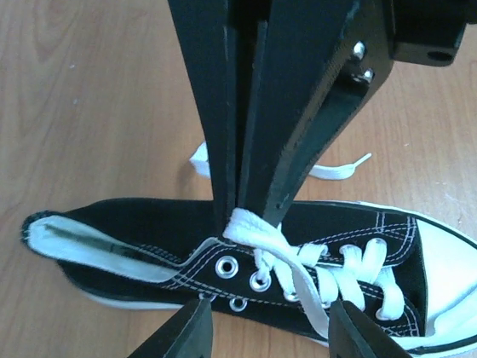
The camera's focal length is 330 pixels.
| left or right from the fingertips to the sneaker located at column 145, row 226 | left |
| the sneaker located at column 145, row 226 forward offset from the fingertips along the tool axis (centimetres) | 8.9 |
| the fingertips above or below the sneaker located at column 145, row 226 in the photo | below |
